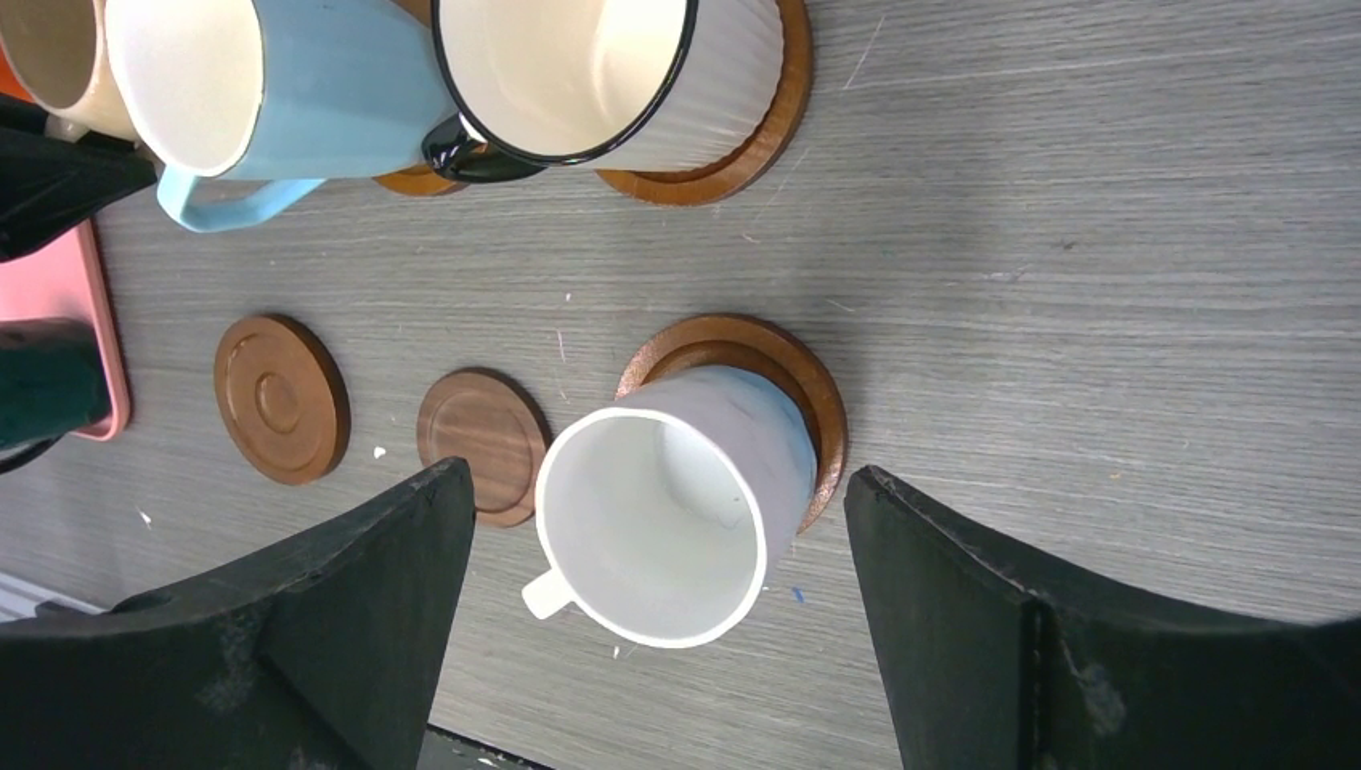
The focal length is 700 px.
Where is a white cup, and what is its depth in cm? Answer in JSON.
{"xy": [597, 84], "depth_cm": 28.4}
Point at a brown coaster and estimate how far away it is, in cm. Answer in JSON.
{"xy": [276, 376], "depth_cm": 42.9}
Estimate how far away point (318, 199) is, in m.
0.39
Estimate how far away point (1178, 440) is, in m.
0.25
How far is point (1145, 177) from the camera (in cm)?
23.5
